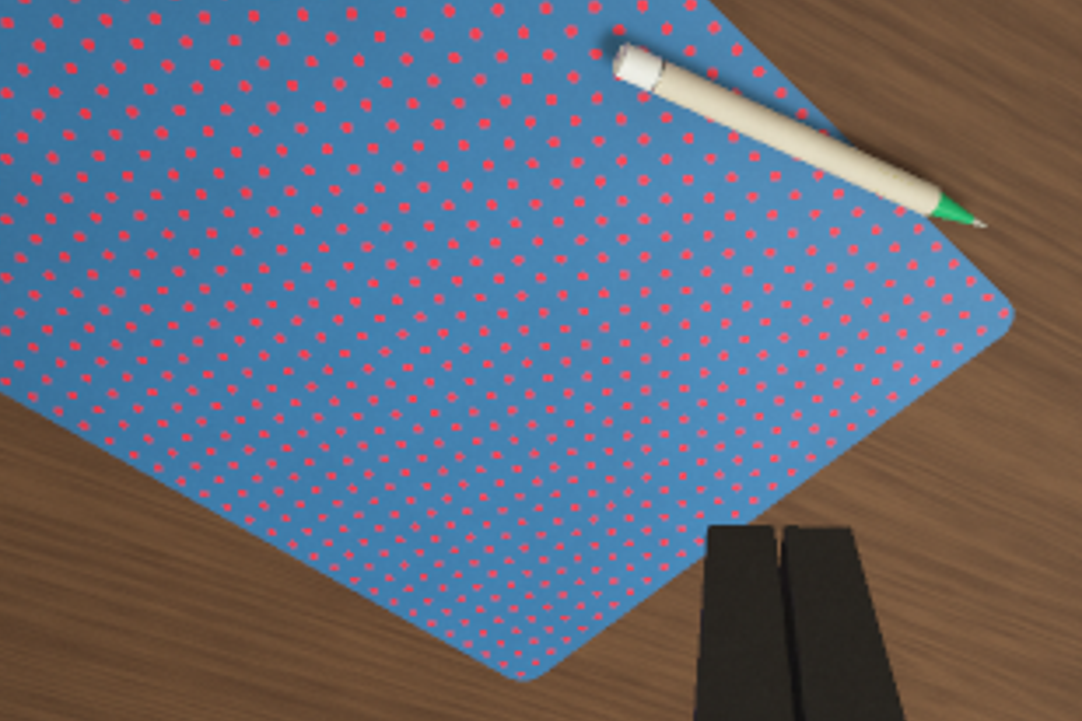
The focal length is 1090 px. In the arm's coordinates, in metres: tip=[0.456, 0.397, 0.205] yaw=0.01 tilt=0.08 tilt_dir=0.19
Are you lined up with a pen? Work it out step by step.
Pen: at (786, 134)
Going straight down, the gripper lands at: (664, 32)
Offset right in the picture ≈ 0.030 m
Offset up in the picture ≈ -0.024 m
Picture right, in the arm's axes = (cos(yaw), sin(yaw)) = (cos(0.01), sin(0.01)) = (1.000, 0.010)
Picture up, in the arm's axes = (-sin(yaw), cos(yaw)) = (-0.010, 1.000)
Move = offset right × picture right + offset up × picture up = 0.030 × (1.000, 0.010) + (-0.024) × (-0.010, 1.000) = (0.030, -0.024) m
Target = tip + move = (0.456, 0.397) + (0.030, -0.024) = (0.486, 0.373) m
Length of the move = √(0.030² + (-0.024)²) = 0.038 m
Lined up (within 0.02 m)? 0.038 ≥ 0.02, so no
